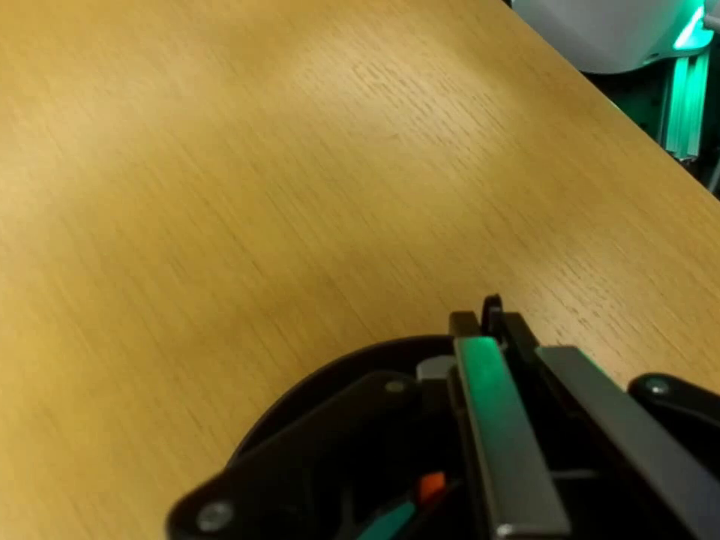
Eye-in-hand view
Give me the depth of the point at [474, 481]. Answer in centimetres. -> 8.7 centimetres, roughly.
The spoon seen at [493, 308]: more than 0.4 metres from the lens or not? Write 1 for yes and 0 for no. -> 0
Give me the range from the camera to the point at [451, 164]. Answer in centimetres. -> Around 28.9 centimetres.
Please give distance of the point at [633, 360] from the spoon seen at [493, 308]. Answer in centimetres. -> About 12.2 centimetres.
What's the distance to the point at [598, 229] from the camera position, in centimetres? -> Around 27.3 centimetres.
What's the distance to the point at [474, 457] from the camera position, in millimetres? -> Approximately 90 millimetres.
